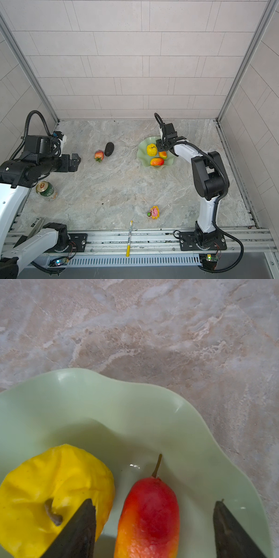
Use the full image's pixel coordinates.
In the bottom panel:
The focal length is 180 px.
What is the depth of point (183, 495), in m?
0.139
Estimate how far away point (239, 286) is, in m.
0.203
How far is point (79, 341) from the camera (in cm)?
18.9
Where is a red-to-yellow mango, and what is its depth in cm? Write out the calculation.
Location: (149, 514)
Edges: (123, 505), (179, 509)
Apparent span = sqrt((179 - 123)^2 + (509 - 505)^2) = 56 px
Real span: about 3.9 cm
Depth = focal length * real span / apparent span = 180 * 3.9 / 56 = 12.5 cm
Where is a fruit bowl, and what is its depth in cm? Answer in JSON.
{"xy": [79, 408], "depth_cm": 13.0}
